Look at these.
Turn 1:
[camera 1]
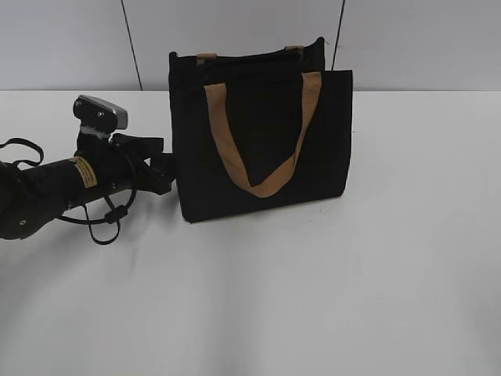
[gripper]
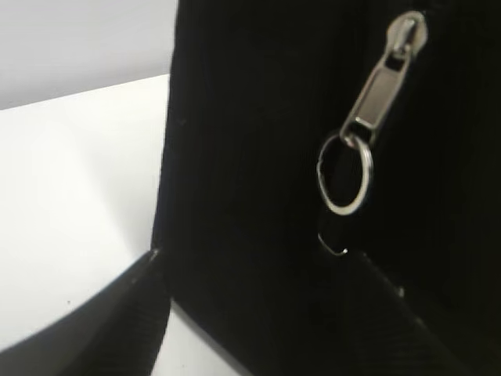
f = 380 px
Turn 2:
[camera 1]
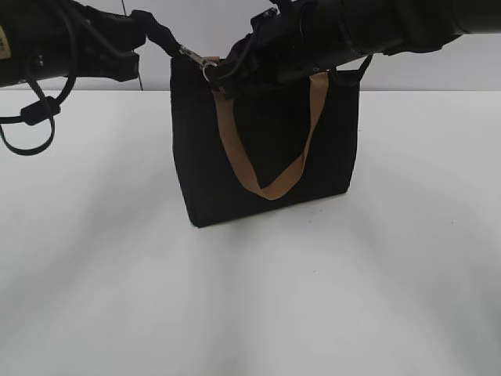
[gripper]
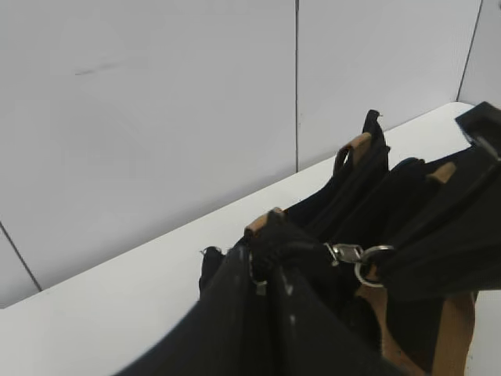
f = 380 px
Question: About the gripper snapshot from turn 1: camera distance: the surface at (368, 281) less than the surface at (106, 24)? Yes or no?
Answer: Yes

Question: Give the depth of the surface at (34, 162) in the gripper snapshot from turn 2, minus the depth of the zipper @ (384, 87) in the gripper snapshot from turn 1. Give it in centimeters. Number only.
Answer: 30.3

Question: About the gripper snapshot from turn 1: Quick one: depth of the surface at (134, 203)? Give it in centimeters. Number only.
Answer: 22.2

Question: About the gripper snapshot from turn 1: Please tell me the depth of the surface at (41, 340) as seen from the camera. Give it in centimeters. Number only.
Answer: 7.1

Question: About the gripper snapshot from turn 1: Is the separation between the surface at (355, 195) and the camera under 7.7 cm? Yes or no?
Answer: No

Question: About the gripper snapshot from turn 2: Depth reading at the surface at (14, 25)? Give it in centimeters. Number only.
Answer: 33.9

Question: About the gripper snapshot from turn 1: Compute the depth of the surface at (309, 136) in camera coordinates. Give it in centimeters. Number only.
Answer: 11.8

